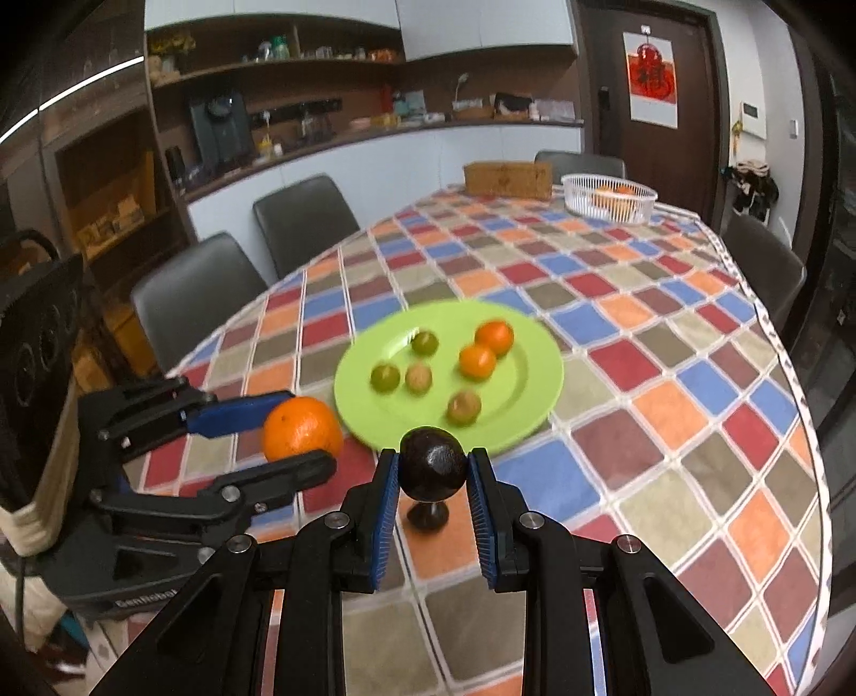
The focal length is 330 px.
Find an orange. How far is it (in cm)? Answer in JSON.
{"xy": [301, 424], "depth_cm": 13.3}
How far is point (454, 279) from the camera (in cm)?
48.3
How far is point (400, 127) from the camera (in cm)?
150.5
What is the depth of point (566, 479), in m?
0.227
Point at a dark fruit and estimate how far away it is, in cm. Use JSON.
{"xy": [432, 460], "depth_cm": 11.1}
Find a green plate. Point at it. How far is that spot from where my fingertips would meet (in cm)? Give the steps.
Where the fingertips would meet: at (435, 460), depth ≈ 12.9 cm
Green plate: at (524, 385), depth ≈ 29.1 cm
Ahead = object depth - fingertip depth = 29.1 - 12.9 = 16.2 cm
Right of the fingertips ≈ 8.2 cm
Down from the fingertips ≈ -2.2 cm
Distance = sqrt(ahead^2 + right^2 + down^2) = sqrt(16.2^2 + 8.2^2 + (-2.2)^2) = 18.3 cm
